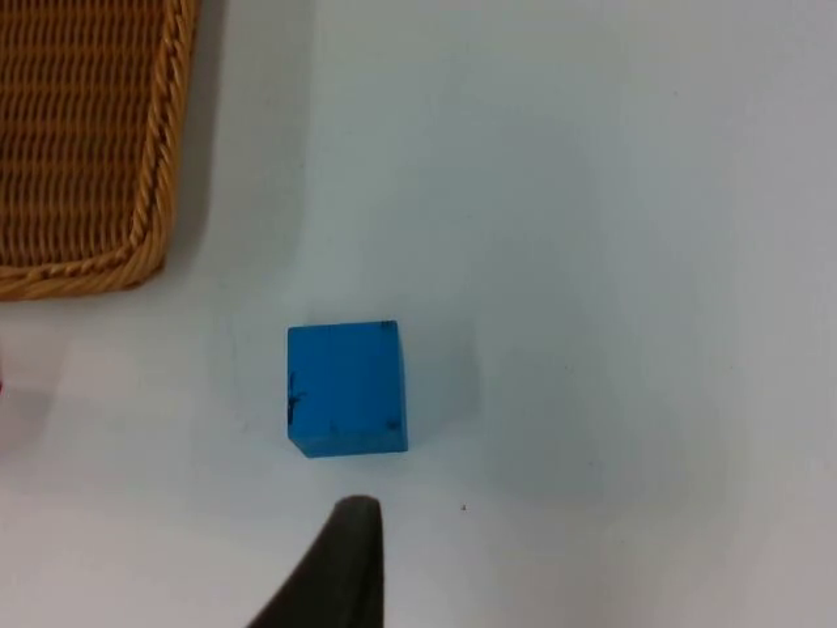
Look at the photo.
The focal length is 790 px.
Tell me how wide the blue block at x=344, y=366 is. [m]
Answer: approximately 0.05 meters
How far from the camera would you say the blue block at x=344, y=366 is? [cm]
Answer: approximately 35 centimeters
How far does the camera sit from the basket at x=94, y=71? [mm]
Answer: approximately 448 millimeters
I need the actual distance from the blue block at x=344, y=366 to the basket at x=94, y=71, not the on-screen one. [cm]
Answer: approximately 24 centimeters
